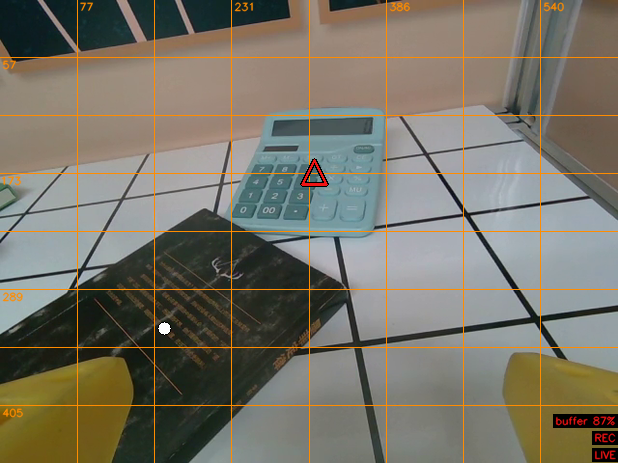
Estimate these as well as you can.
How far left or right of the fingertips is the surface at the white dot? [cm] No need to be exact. left: 9 cm
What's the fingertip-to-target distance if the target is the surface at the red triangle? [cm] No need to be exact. 25 cm
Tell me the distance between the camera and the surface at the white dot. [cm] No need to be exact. 22 cm
